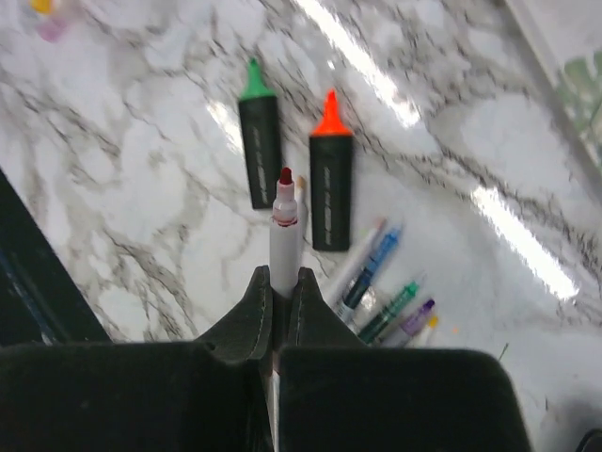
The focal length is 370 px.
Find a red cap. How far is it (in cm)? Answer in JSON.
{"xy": [331, 126], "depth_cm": 22.3}
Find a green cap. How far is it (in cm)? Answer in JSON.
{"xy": [256, 89], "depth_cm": 23.6}
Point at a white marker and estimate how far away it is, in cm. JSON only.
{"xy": [360, 251], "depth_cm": 23.0}
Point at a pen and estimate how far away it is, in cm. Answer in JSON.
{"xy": [389, 242], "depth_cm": 22.7}
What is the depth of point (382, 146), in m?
0.229
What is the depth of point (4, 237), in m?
0.349
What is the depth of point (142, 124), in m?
0.285
